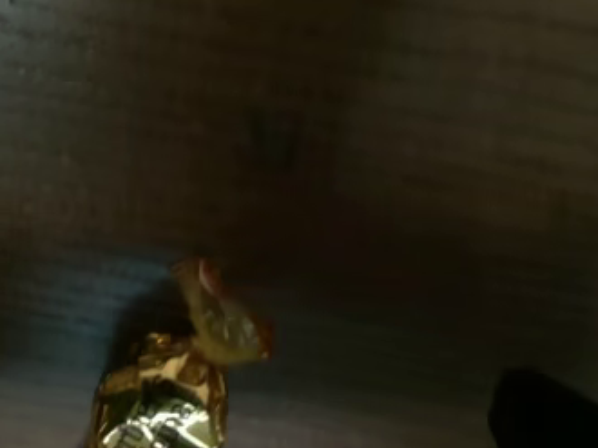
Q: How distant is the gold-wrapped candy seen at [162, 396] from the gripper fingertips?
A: about 0.5 in
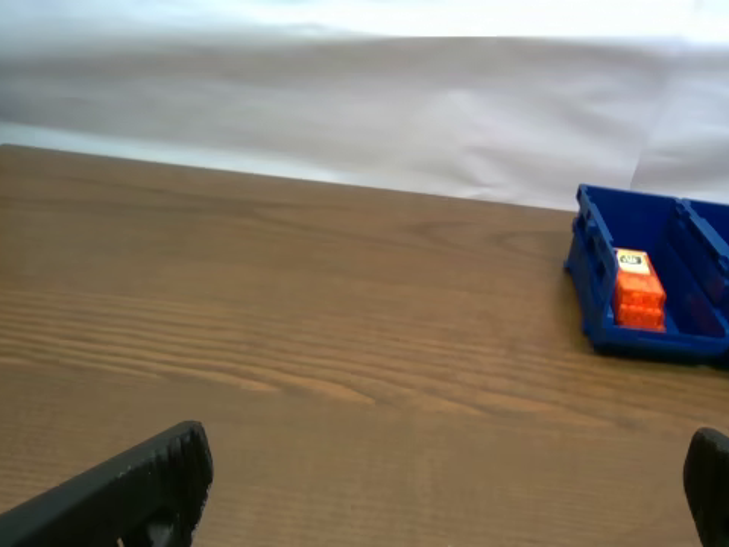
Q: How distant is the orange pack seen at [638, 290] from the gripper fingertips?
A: about 13.3 in
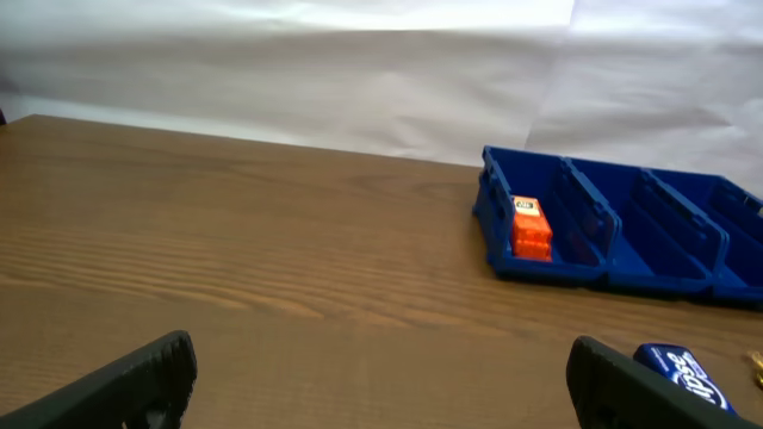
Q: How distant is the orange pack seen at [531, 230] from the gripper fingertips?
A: about 13.3 in
